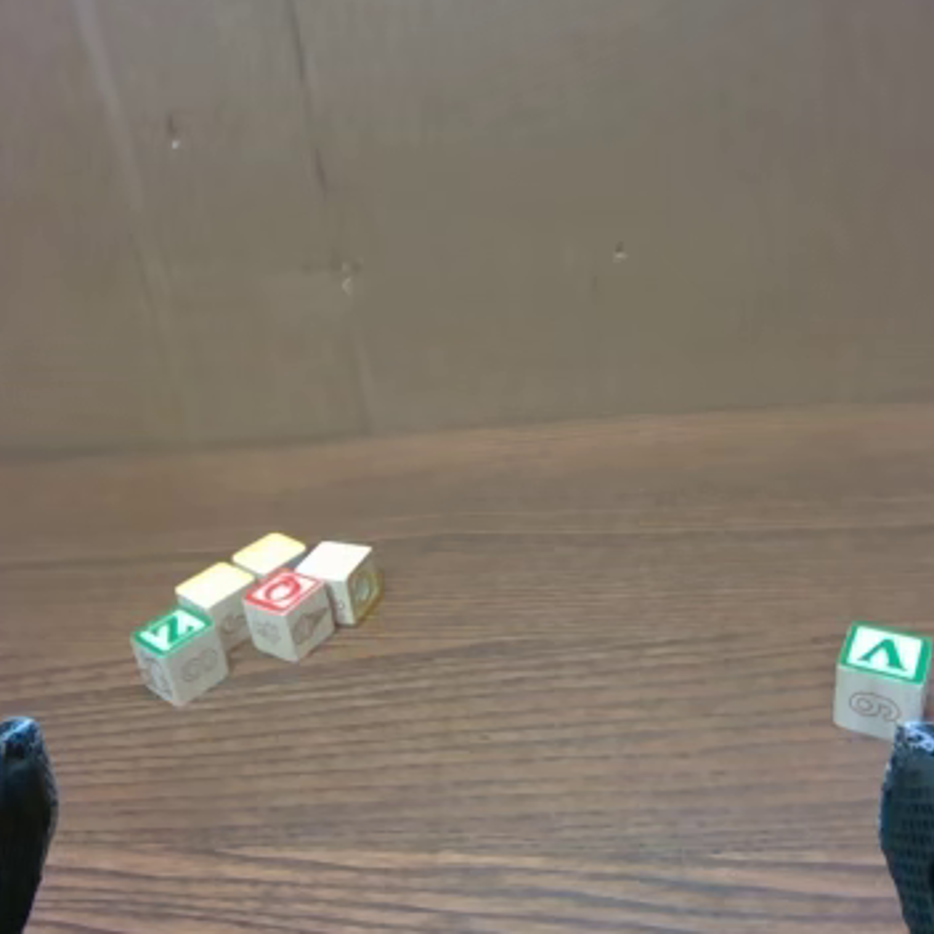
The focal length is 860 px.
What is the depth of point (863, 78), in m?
0.503
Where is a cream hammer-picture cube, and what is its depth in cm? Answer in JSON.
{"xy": [179, 643], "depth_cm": 39.2}
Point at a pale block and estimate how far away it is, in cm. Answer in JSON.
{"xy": [879, 667], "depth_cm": 31.3}
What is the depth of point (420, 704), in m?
0.378
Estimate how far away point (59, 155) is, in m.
0.589
